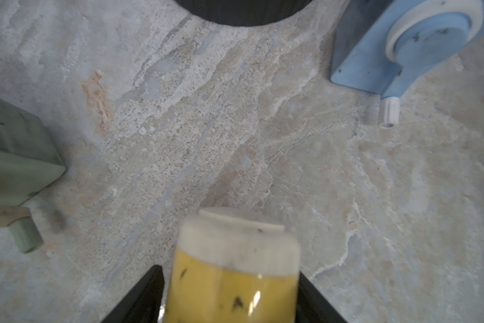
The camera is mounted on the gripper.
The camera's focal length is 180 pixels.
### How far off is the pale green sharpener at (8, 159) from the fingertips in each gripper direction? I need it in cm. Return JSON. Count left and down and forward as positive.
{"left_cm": 12.0, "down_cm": -4.6, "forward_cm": 3.1}

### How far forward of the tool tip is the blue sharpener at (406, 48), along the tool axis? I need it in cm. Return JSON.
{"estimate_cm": 5.5}

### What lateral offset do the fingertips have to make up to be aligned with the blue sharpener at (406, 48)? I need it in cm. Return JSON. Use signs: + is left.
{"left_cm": -10.0}

